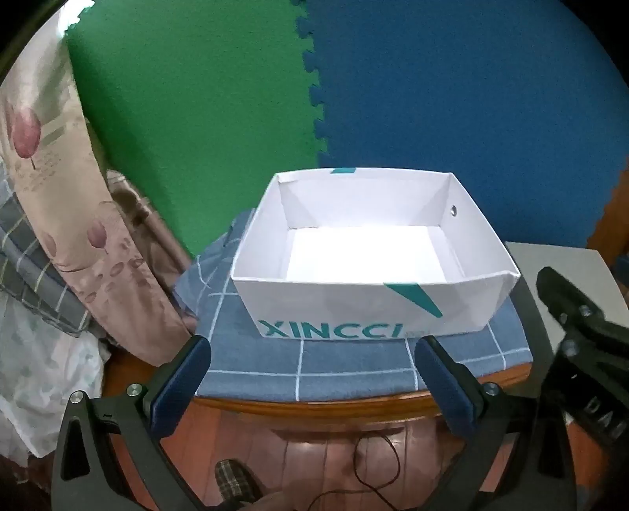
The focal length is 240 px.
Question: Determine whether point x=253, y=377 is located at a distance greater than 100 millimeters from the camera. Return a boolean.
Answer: true

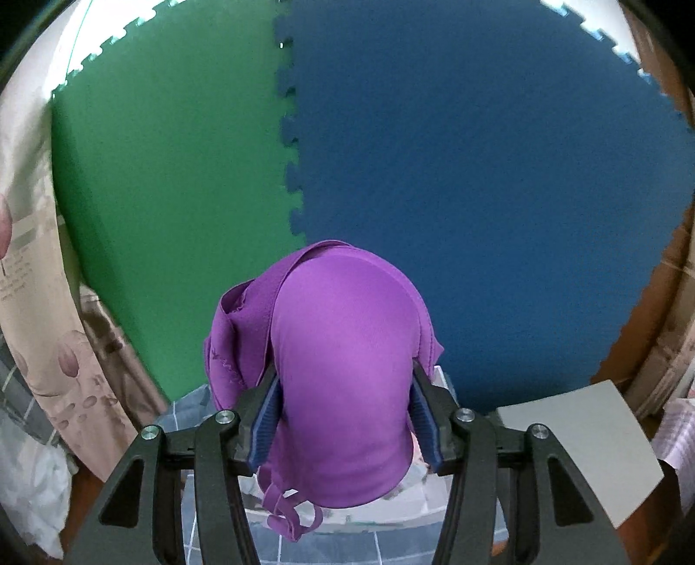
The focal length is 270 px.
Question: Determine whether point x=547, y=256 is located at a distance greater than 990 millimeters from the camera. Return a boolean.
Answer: false

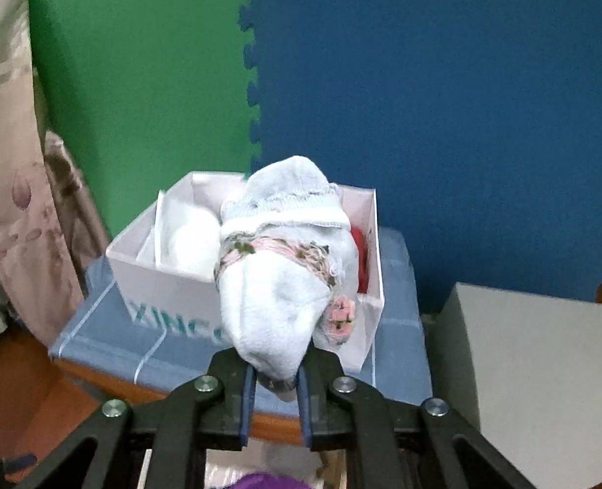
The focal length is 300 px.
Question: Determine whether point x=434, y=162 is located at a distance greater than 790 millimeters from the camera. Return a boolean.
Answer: false

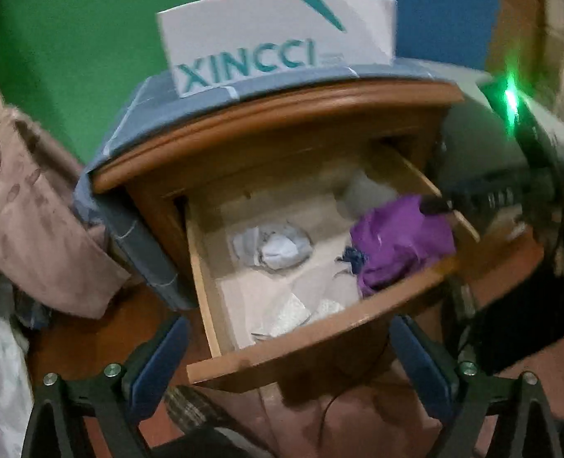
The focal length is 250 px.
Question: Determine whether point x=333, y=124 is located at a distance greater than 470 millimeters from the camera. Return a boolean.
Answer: false

